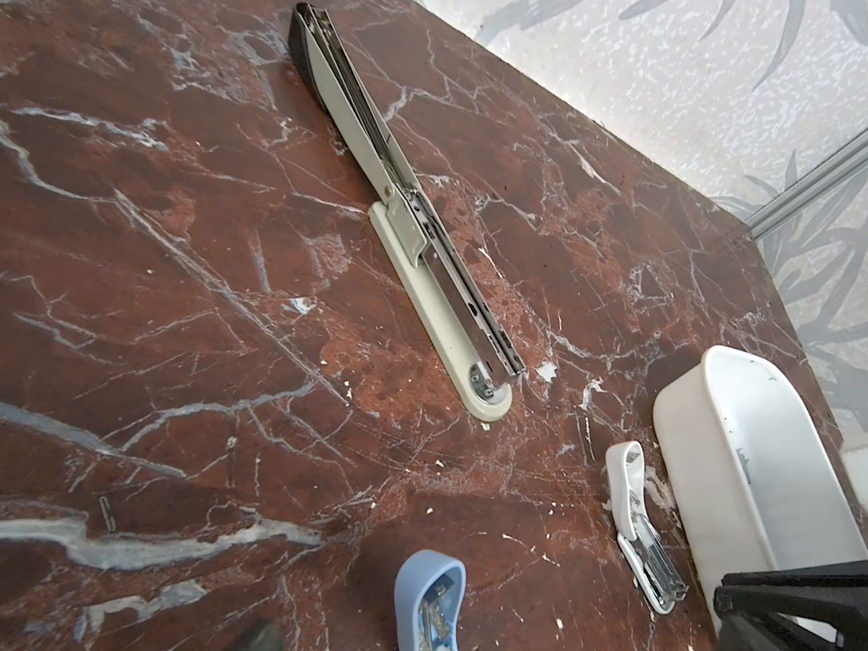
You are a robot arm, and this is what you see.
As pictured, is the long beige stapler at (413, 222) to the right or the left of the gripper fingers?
Left
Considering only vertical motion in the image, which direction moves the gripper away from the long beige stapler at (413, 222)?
Down
